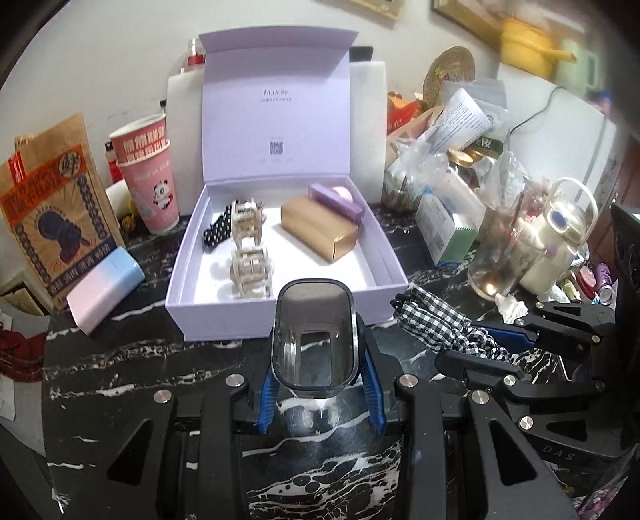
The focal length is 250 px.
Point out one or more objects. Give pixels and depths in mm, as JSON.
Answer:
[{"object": "open lilac box", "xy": [230, 320], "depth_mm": 208}]

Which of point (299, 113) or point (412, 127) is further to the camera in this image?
point (412, 127)

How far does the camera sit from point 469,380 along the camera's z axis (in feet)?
0.348

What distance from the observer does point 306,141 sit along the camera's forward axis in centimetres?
33.1

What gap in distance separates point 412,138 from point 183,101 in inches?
15.13

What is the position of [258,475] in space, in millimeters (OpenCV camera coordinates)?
(-49, 167, 144)

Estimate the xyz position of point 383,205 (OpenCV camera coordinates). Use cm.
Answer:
(11.7, -11.7, 42.2)

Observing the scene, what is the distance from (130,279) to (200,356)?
0.143m

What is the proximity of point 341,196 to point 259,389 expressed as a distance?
29.2cm

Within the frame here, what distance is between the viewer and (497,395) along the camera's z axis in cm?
8.4

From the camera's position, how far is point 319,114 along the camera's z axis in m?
0.315

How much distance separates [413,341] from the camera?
0.243 m

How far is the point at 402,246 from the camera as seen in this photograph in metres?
0.351

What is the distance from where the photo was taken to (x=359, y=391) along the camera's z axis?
205 millimetres

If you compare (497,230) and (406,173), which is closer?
(497,230)

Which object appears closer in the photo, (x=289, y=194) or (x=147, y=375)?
(x=147, y=375)

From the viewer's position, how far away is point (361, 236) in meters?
0.328

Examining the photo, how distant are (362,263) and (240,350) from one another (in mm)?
184
